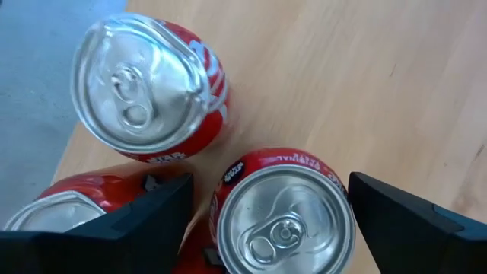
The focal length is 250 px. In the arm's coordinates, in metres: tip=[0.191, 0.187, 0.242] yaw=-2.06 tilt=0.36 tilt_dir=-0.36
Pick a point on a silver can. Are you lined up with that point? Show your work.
Silver can: at (65, 209)
Going straight down, the gripper lands at: (268, 182)
Offset right in the image ≈ -0.084 m
Offset up in the image ≈ -0.008 m
Image right, in the arm's axes = (cos(yaw), sin(yaw)) = (cos(-2.06), sin(-2.06)) = (-0.470, -0.883)
Image up, in the arm's axes = (-sin(yaw), cos(yaw)) = (0.883, -0.470)
Move = offset right · image right + offset up · image up = -0.084 · (-0.470, -0.883) + (-0.008) · (0.883, -0.470) = (0.032, 0.078) m
Goal = tip + move = (0.191, 0.187) + (0.032, 0.078) = (0.223, 0.265) m
Length of the move = √(0.032² + 0.078²) = 0.084 m
Lined up (within 0.02 m)? 0.084 ≥ 0.02, so no
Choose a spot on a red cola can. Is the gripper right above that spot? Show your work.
Red cola can: at (149, 84)
Going straight down, the gripper lands at: (268, 182)
Offset right in the image ≈ -0.044 m
Offset up in the image ≈ 0.040 m
Image right, in the arm's axes = (cos(yaw), sin(yaw)) = (cos(-2.06), sin(-2.06)) = (-0.470, -0.883)
Image up, in the arm's axes = (-sin(yaw), cos(yaw)) = (0.883, -0.470)
Move = offset right · image right + offset up · image up = -0.044 · (-0.470, -0.883) + 0.040 · (0.883, -0.470) = (0.056, 0.020) m
Goal = tip + move = (0.191, 0.187) + (0.056, 0.020) = (0.247, 0.207) m
Length of the move = √(0.056² + 0.020²) = 0.059 m
Lined up (within 0.02 m)? 0.059 ≥ 0.02, so no
